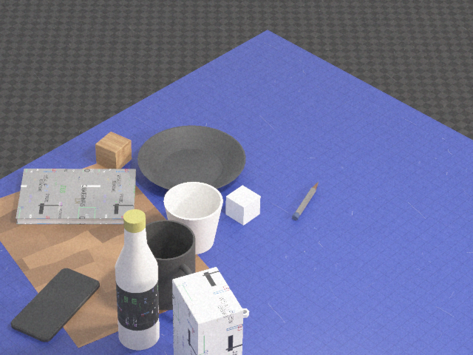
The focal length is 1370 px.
Input: How far are the cup at pixel <196, 211> and the cube at pixel <113, 151> from each other?
(a) 0.20m
(b) 0.05m
(c) 0.10m
Output: (a)
Input: Range to the book at pixel <76, 196>?
(a) 2.24m
(b) 1.21m
(c) 0.65m
(d) 0.35m
Output: (a)
Input: I'd like the distance from the camera to the bottle at pixel <137, 286>.
(a) 1.91m
(b) 4.01m
Output: (a)
